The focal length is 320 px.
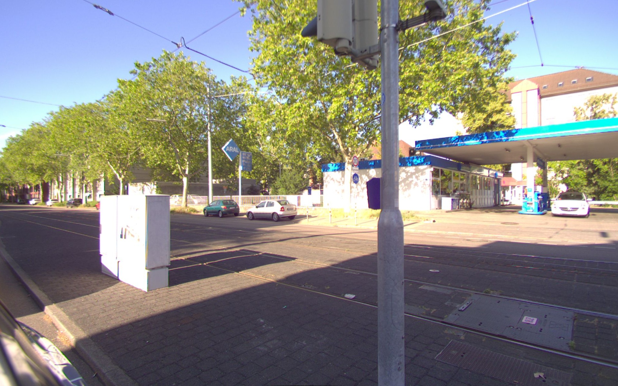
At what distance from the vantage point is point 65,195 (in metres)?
79.4

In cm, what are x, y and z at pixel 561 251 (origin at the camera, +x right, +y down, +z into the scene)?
(652, 146, 814)

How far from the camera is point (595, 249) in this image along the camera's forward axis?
829 cm

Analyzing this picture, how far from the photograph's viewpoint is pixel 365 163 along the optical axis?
26031 millimetres

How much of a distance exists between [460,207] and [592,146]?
30.9 ft

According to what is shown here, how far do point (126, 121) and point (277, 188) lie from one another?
629 inches

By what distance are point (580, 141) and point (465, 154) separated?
726 cm

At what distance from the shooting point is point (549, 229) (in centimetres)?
1362

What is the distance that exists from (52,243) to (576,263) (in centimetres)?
1378

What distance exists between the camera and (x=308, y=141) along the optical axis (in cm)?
2273

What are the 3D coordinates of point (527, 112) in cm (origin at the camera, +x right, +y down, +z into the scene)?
(3424, -1180, 4929)

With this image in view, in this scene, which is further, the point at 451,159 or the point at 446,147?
the point at 451,159

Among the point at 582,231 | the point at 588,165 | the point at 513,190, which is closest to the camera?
the point at 582,231

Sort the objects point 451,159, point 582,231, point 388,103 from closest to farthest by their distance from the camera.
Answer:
point 388,103 < point 582,231 < point 451,159

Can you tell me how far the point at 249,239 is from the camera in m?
10.5

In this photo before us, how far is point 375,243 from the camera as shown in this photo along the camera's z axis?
9.19 metres

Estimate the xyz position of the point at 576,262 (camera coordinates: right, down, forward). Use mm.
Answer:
(5471, 1377, 6443)

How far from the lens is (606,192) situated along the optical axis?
37.5 meters

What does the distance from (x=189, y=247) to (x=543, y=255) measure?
885cm

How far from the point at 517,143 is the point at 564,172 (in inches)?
1021

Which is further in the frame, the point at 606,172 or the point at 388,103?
the point at 606,172

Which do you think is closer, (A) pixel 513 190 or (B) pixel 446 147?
(B) pixel 446 147

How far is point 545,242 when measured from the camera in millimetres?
10170
